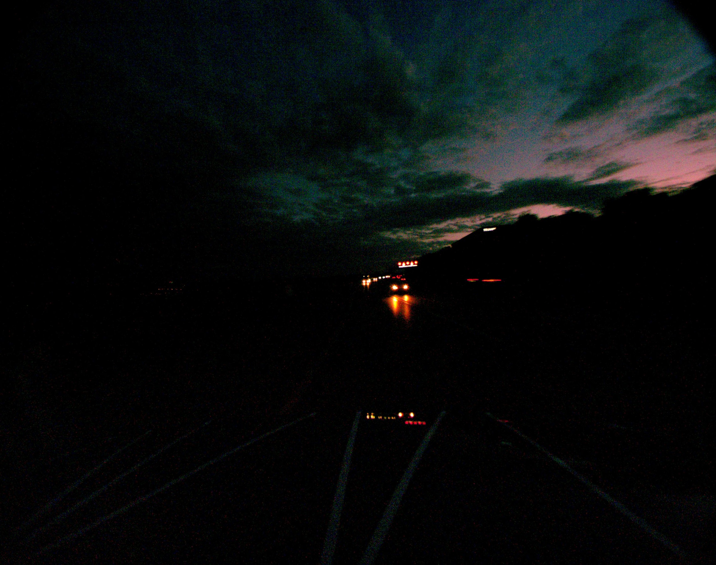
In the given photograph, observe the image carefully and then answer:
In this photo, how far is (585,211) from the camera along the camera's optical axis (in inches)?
1789

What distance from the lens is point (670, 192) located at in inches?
1251

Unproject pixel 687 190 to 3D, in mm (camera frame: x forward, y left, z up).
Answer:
(31685, -41325, 11951)

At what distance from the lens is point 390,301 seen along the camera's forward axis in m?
20.1

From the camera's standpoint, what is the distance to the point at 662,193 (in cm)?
3198

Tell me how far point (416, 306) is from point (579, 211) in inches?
2010

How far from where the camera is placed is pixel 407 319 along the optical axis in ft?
34.8

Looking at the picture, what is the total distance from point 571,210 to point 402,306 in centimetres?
5114

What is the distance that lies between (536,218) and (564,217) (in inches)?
345

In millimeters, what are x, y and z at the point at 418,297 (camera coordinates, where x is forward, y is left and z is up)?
(23151, -5425, -1094)

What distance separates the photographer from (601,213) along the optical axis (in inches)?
1565

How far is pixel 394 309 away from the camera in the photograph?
1459 cm

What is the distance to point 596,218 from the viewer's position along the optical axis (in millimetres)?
44439

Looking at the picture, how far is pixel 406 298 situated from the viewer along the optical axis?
2290cm

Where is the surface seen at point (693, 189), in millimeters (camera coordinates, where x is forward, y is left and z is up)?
(27650, -36741, 10523)
